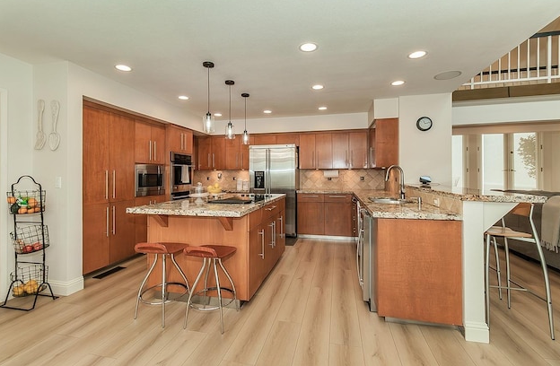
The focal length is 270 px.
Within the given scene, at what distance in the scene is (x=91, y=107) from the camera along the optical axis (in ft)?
10.8

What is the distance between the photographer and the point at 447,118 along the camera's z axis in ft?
13.4

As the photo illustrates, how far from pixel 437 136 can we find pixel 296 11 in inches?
126

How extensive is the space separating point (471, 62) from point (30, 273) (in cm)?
528

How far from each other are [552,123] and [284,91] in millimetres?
4478

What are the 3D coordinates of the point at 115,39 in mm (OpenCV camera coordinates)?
(-1457, -1275, 2377)

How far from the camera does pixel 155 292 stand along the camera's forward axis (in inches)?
110

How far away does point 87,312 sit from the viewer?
2.45 metres

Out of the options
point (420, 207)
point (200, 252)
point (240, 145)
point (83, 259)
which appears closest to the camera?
point (200, 252)

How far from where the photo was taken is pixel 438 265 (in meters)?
2.13

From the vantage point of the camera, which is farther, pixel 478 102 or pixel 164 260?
pixel 478 102

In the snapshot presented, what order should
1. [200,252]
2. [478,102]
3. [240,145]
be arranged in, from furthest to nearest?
[240,145] > [478,102] > [200,252]

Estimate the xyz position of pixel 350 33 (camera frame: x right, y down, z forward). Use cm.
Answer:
(60, -128, 230)

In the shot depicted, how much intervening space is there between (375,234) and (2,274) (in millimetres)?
3674

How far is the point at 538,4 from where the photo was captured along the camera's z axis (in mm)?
1929

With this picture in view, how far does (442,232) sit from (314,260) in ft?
7.04

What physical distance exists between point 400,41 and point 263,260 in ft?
8.45

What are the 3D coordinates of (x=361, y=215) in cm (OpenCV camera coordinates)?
(90, 36, 299)

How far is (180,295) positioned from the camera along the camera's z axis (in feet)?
8.88

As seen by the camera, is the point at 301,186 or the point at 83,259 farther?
the point at 301,186

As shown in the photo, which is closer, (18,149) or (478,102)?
(18,149)

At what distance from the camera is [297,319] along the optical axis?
2.33 metres

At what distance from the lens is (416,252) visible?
7.12 ft
